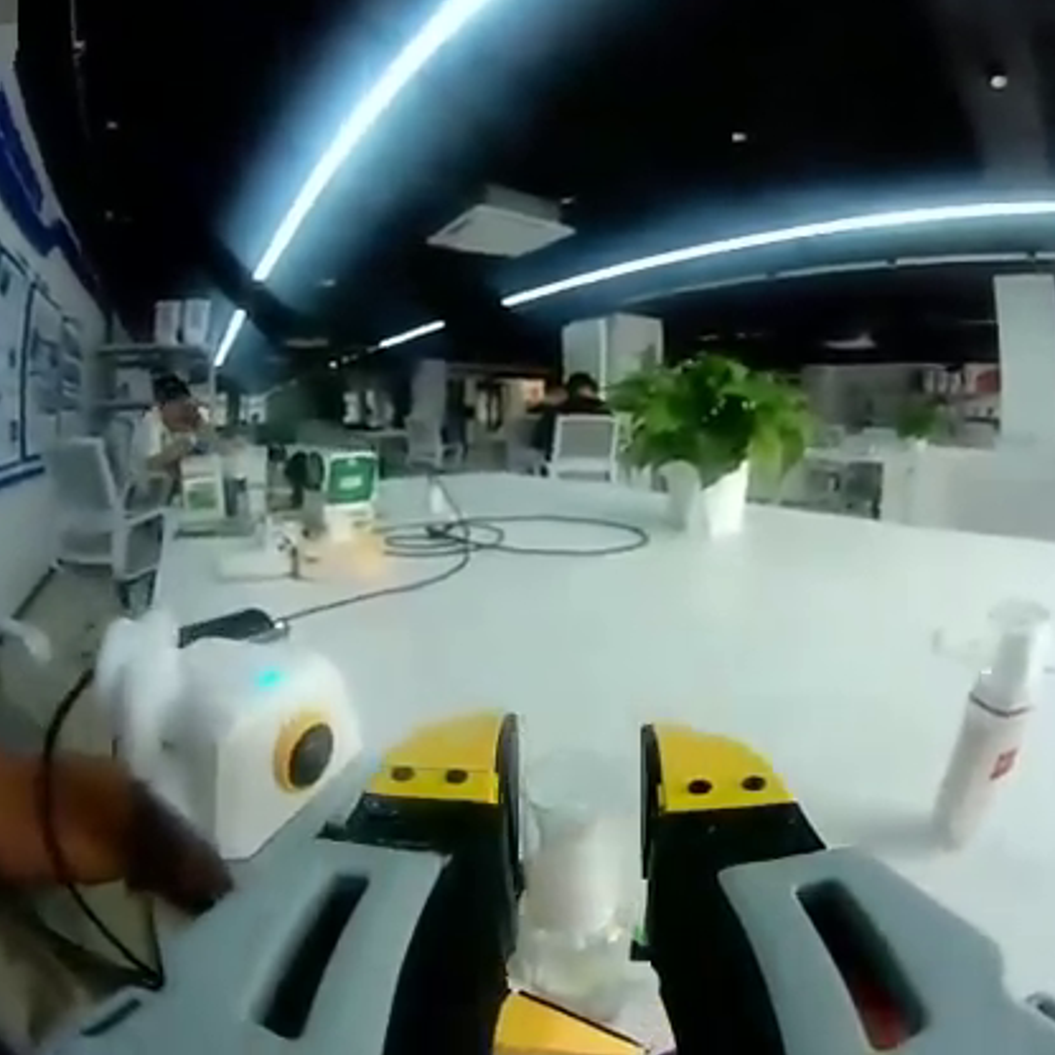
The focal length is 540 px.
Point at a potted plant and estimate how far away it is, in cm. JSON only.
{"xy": [707, 415], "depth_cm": 82.7}
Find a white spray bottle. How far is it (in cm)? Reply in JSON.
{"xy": [1002, 700], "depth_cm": 16.5}
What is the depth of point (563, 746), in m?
0.31
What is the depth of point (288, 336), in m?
5.13
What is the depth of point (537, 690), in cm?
38.4
